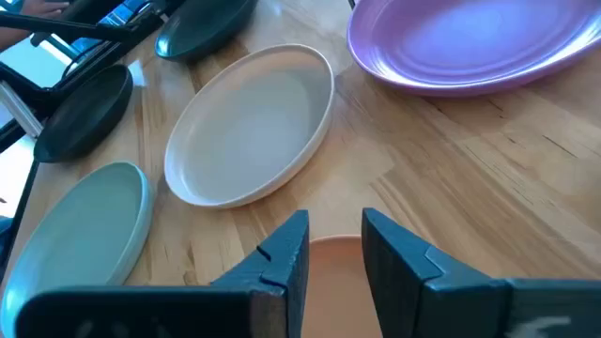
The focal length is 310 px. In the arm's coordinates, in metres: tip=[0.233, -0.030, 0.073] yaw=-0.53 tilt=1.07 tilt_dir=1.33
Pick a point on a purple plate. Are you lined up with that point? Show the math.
Purple plate: at (443, 47)
Where the gripper would land if lowered vertically: (395, 284)
Offset right in the image ~ 0.070 m
Offset up in the image ~ 0.169 m
Image right, in the arm's axes = (cos(yaw), sin(yaw)) = (cos(-0.53), sin(-0.53)) = (0.863, -0.506)
Image up, in the arm's axes = (-sin(yaw), cos(yaw)) = (0.506, 0.863)
Move = offset right * image right + offset up * image up = 0.070 * (0.863, -0.506) + 0.169 * (0.506, 0.863) = (0.146, 0.110) m
New position = tip + move = (0.233, -0.030) + (0.146, 0.110) = (0.379, 0.080) m
Distance to move = sqrt(0.146**2 + 0.110**2) = 0.183 m
Lined up (within 0.02 m)? 0.183 >= 0.02, so no
